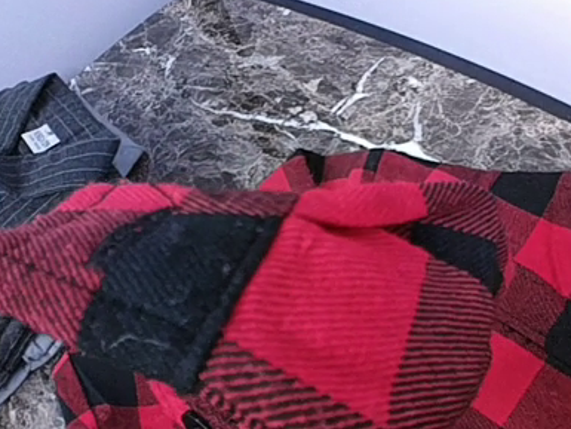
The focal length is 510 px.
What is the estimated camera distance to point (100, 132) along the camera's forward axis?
353 mm

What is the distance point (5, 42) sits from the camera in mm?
462

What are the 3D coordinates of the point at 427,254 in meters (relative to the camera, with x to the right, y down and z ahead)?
(0.023, 0.006, 0.079)

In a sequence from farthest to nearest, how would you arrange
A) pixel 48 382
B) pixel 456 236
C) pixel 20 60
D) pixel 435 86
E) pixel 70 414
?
1. pixel 20 60
2. pixel 435 86
3. pixel 48 382
4. pixel 70 414
5. pixel 456 236

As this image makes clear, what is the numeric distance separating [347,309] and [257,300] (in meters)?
0.012

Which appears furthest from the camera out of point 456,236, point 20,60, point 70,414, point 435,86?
point 20,60

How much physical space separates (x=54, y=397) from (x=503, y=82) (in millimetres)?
390

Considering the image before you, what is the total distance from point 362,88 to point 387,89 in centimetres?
2.0

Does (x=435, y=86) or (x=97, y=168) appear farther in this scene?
(x=435, y=86)

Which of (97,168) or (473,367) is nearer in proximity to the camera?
(473,367)

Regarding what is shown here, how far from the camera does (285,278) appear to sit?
6.7cm

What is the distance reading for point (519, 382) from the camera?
227mm

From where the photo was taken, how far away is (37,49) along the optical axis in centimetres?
49.5

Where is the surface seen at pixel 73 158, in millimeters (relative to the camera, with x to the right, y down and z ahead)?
(-143, -37, 320)

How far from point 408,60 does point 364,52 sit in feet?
0.128

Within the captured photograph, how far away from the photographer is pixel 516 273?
25.9 centimetres

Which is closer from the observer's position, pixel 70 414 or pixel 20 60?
pixel 70 414

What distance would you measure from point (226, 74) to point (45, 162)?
0.583 feet

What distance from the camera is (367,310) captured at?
6.8cm

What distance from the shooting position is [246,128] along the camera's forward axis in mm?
386

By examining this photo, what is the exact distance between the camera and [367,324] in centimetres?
6.7

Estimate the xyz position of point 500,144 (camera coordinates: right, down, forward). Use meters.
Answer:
(0.145, -0.047, 0.321)
